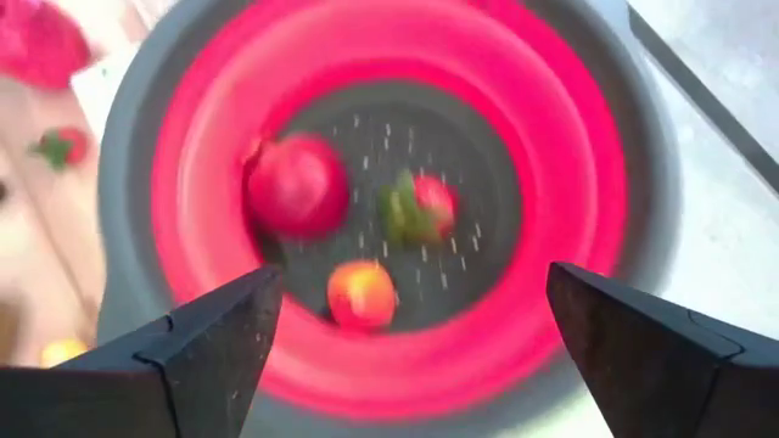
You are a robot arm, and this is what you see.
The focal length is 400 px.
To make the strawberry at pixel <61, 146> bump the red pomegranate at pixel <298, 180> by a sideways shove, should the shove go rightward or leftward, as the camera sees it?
rightward

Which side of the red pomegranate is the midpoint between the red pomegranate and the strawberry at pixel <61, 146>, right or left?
left

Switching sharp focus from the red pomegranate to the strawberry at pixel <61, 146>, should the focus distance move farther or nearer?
farther

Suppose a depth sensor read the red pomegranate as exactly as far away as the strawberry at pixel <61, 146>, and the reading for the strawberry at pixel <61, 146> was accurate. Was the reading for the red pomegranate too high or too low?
too high

